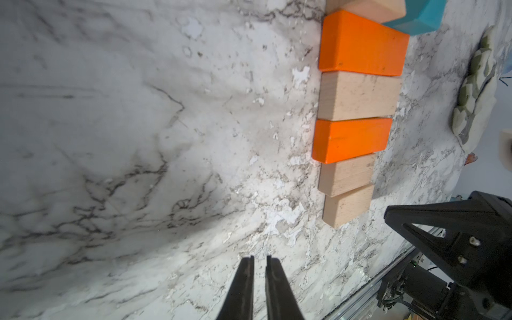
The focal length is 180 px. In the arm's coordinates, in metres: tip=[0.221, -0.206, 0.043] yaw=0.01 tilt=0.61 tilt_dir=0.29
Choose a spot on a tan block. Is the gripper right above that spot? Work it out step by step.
Tan block: at (356, 96)
Where the gripper would land: (232, 231)
Offset right in the picture ≈ 0.094 m
Offset up in the picture ≈ 0.080 m
Picture right, in the arm's axes = (cos(yaw), sin(yaw)) = (cos(0.01), sin(0.01)) = (1.000, 0.010)
Picture up, in the arm's axes = (-sin(yaw), cos(yaw)) = (-0.010, 1.000)
Move = offset right · picture right + offset up · picture up = 0.094 · (1.000, 0.010) + 0.080 · (-0.010, 1.000) = (0.093, 0.081) m
New position = tip + move = (0.221, -0.206) + (0.093, 0.081) = (0.314, -0.125) m
Length of the move = √(0.093² + 0.081²) = 0.123 m
Lined up (within 0.02 m)? 0.123 ≥ 0.02, so no
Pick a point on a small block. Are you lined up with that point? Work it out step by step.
Small block: at (347, 175)
Where the gripper would land: (232, 231)
Offset right in the picture ≈ 0.098 m
Offset up in the picture ≈ 0.022 m
Picture right, in the arm's axes = (cos(yaw), sin(yaw)) = (cos(0.01), sin(0.01)) = (1.000, 0.010)
Picture up, in the arm's axes = (-sin(yaw), cos(yaw)) = (-0.010, 1.000)
Move = offset right · picture right + offset up · picture up = 0.098 · (1.000, 0.010) + 0.022 · (-0.010, 1.000) = (0.098, 0.023) m
New position = tip + move = (0.221, -0.206) + (0.098, 0.023) = (0.319, -0.183) m
Length of the move = √(0.098² + 0.023²) = 0.101 m
Lined up (within 0.02 m)? 0.101 ≥ 0.02, so no
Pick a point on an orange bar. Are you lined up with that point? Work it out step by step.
Orange bar: at (363, 47)
Where the gripper would land: (232, 231)
Offset right in the picture ≈ 0.093 m
Offset up in the picture ≈ 0.109 m
Picture right, in the arm's axes = (cos(yaw), sin(yaw)) = (cos(0.01), sin(0.01)) = (1.000, 0.010)
Picture up, in the arm's axes = (-sin(yaw), cos(yaw)) = (-0.010, 1.000)
Move = offset right · picture right + offset up · picture up = 0.093 · (1.000, 0.010) + 0.109 · (-0.010, 1.000) = (0.092, 0.110) m
New position = tip + move = (0.221, -0.206) + (0.092, 0.110) = (0.313, -0.096) m
Length of the move = √(0.092² + 0.110²) = 0.143 m
Lined up (within 0.02 m)? 0.143 ≥ 0.02, so no
